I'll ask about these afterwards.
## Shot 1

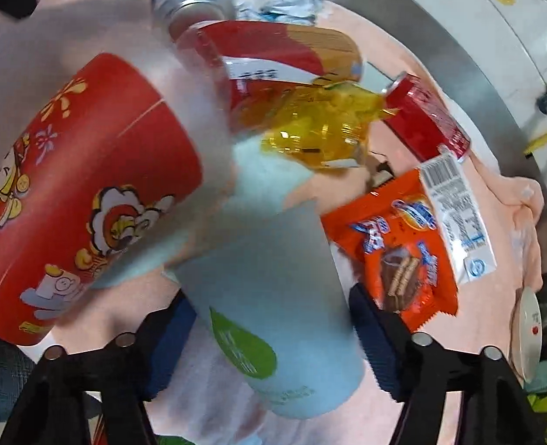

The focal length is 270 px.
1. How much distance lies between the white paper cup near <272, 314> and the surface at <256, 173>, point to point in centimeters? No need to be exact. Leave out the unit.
10
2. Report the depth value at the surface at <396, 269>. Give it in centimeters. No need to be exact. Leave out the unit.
13
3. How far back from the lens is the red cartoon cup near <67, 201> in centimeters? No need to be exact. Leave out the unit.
6
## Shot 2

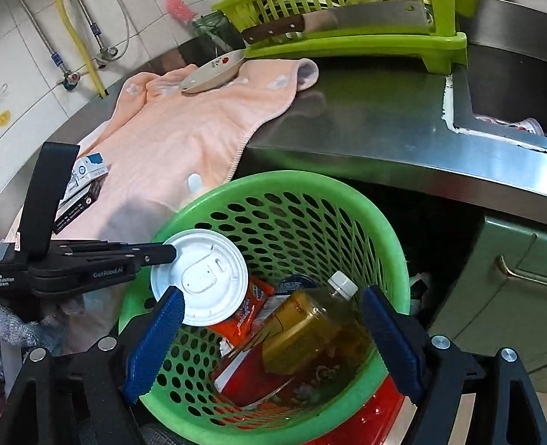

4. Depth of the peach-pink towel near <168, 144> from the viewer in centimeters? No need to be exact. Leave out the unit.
36
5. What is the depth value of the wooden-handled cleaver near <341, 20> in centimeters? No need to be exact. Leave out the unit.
29
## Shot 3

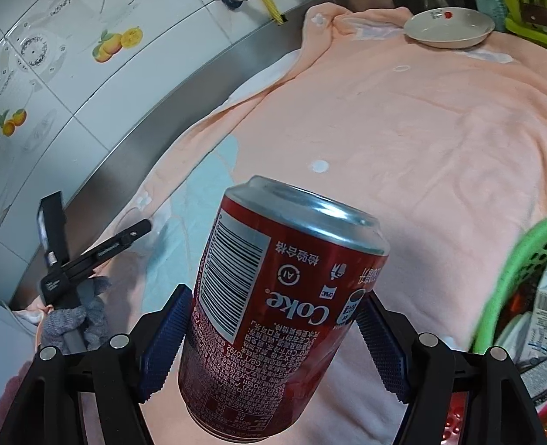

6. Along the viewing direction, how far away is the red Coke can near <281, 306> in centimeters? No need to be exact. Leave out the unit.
8
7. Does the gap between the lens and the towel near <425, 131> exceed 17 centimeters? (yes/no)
Yes.
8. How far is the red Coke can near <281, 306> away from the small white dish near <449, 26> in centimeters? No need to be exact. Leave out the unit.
56
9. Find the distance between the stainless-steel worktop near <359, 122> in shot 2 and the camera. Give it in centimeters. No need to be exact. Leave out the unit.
26
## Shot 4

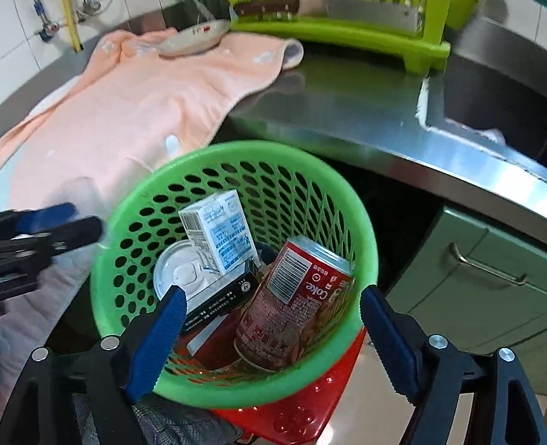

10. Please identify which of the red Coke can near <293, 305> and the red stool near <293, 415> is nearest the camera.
red Coke can
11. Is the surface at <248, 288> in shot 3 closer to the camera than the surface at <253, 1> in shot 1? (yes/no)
Yes.
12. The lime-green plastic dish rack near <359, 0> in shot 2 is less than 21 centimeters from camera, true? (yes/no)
No.
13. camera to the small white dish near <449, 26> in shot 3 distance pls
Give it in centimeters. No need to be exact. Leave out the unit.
32
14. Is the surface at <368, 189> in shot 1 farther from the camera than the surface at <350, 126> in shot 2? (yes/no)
No.
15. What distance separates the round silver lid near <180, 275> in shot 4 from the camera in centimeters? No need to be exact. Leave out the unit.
31
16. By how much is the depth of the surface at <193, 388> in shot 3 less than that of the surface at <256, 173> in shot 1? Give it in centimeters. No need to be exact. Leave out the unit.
7
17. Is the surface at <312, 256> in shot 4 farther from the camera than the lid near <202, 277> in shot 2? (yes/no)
No.
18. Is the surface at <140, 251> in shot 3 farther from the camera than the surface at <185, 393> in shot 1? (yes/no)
Yes.
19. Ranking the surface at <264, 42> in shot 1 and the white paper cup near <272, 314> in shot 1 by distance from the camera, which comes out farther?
surface at <264, 42> in shot 1
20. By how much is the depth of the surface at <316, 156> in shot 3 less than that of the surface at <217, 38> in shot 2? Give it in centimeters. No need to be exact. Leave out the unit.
28
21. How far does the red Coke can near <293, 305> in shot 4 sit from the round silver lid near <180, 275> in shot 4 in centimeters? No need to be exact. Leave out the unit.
18
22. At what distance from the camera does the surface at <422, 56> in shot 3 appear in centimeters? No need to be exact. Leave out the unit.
32
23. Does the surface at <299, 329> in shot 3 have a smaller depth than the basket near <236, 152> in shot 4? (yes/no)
Yes.
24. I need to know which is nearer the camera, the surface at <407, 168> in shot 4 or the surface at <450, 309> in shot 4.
surface at <407, 168> in shot 4
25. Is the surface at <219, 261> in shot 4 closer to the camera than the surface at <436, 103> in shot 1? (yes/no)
No.
